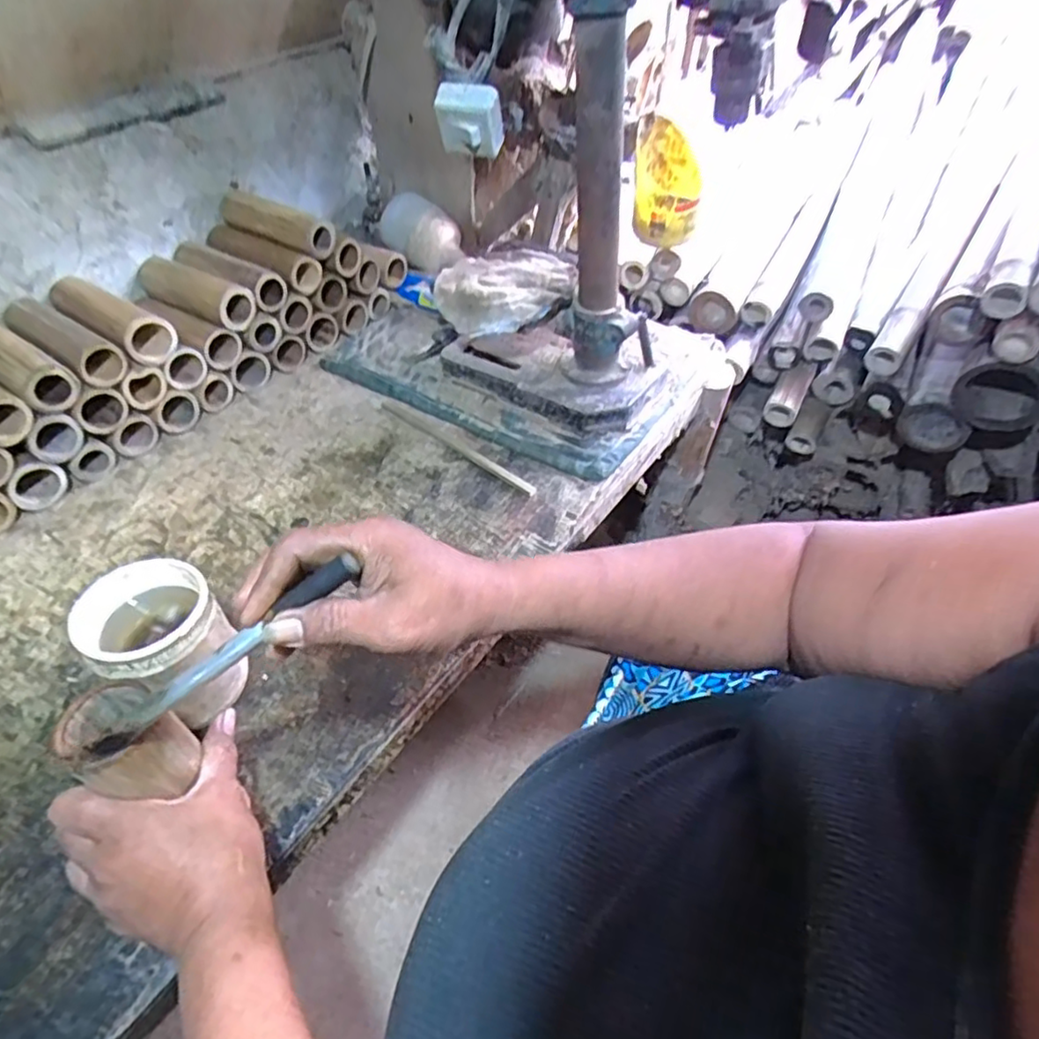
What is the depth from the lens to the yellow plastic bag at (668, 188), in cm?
87.2
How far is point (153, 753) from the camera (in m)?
0.364
